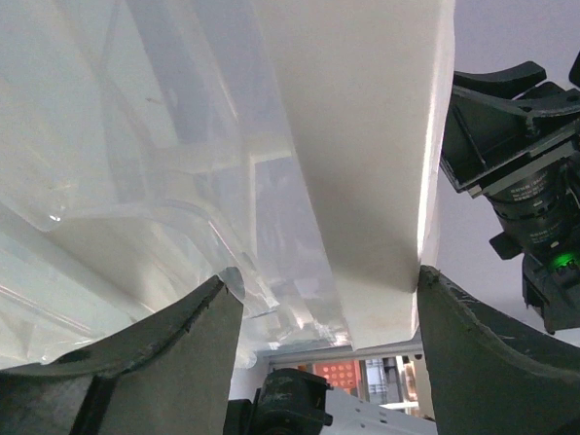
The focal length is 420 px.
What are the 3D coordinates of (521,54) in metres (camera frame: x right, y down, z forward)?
(0.304, -0.214, 0.521)

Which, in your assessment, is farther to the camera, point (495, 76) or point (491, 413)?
point (495, 76)

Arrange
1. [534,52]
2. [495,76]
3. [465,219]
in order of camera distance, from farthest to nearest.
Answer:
[465,219]
[534,52]
[495,76]

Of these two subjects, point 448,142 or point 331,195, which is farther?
point 448,142

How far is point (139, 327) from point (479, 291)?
2.516 ft

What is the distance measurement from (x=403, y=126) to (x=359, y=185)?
2.0 centimetres

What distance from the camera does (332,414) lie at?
0.43m

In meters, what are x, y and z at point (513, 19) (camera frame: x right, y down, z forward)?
(0.281, -0.249, 0.500)

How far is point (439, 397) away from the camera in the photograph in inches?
4.30

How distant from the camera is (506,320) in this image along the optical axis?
0.09m

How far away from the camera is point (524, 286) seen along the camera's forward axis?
376 mm

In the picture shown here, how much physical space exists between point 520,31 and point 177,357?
1.933 feet

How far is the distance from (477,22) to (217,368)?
21.64 inches

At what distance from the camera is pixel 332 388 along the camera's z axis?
46.2 cm

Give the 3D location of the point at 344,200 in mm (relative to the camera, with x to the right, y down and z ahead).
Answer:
(14, -4, 105)

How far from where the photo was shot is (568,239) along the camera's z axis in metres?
0.33

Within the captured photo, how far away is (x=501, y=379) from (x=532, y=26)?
578mm

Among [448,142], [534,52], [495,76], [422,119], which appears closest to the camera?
[422,119]

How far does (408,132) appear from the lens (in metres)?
0.09

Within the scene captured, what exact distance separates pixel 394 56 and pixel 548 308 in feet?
1.20

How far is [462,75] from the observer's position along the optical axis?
0.30 metres

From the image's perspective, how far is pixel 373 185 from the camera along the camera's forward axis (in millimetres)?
100

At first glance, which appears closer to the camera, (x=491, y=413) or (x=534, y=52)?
(x=491, y=413)
